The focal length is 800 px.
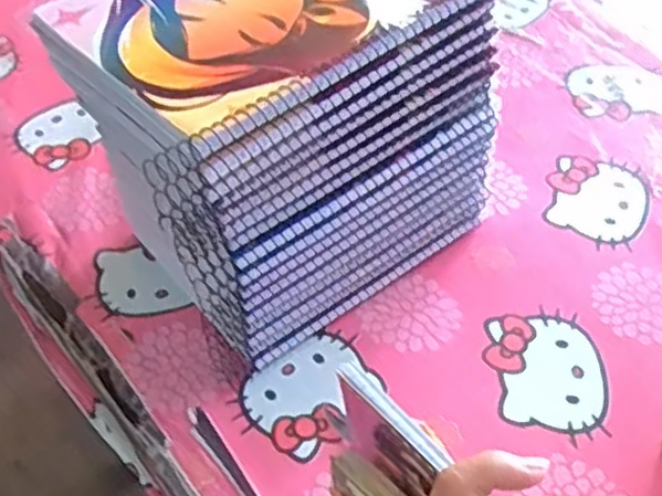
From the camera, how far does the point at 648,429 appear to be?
17.66 inches

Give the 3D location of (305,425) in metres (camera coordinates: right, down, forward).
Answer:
(-0.015, 0.105, 0.460)

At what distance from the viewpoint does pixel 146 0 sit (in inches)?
16.97

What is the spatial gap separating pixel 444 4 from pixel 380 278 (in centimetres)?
18.0

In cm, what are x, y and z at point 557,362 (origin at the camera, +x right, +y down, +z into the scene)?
(13.9, 7.1, 48.3)

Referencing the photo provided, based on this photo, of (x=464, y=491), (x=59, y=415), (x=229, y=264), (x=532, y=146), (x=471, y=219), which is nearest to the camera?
(x=464, y=491)

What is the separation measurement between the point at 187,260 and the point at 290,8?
0.457ft

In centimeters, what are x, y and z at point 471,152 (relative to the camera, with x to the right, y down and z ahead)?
(8.8, -5.8, 50.0)

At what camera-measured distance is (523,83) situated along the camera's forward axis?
675 millimetres

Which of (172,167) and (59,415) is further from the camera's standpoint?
(59,415)

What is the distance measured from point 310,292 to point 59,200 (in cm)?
23.7

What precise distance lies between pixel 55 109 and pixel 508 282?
39.3 cm

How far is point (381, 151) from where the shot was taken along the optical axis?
1.463 feet

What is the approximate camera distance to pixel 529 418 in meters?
0.46

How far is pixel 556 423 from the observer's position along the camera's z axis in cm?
45.4

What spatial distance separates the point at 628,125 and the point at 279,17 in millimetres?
334

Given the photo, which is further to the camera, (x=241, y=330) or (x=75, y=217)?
(x=75, y=217)

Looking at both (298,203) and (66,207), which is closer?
(298,203)

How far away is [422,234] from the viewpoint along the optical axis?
519mm

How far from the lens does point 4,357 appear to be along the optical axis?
5.631ft

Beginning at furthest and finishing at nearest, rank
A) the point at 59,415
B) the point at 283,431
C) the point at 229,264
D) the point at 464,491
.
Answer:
the point at 59,415 > the point at 283,431 > the point at 229,264 > the point at 464,491

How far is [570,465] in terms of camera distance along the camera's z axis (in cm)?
43.6

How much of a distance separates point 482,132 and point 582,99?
19.5cm
